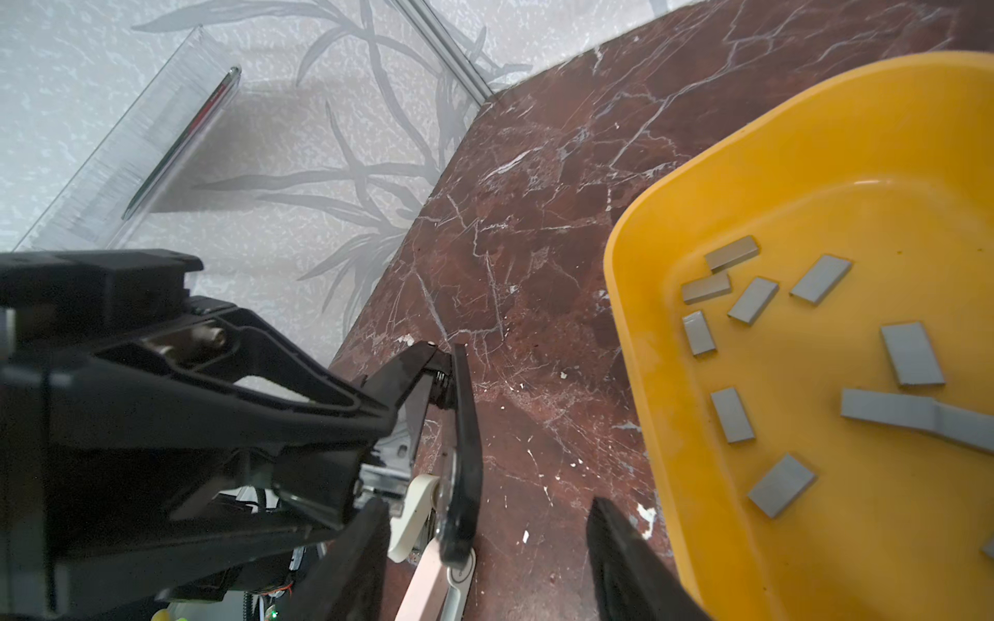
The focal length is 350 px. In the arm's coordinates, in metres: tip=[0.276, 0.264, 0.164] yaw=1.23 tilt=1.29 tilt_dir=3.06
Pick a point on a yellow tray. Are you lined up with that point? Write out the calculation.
Yellow tray: pixel (645, 376)
Spot straight below the gripper: (679, 570)
Gap right in the picture ≈ 0.030 m, ignoring height (the point only appears left of the landing spot because of the viewpoint)
Gap up in the picture ≈ 0.069 m
Picture right, in the arm's axes = (cos(yaw), sin(yaw)) = (cos(1.23), sin(1.23)) = (0.334, 0.942)
Picture up, in the arm's axes = (-sin(yaw), cos(yaw)) = (-0.942, 0.334)
Move = gap right × picture right + gap up × picture up = 0.030 × (0.334, 0.942) + 0.069 × (-0.942, 0.334) = (-0.055, 0.051) m
Target = tip + move = (0.276, 0.264) + (-0.055, 0.051) = (0.221, 0.315) m
Distance to move = √((-0.055)² + 0.051²) = 0.075 m
Lined up (within 0.02 m)? 0.075 ≥ 0.02, so no
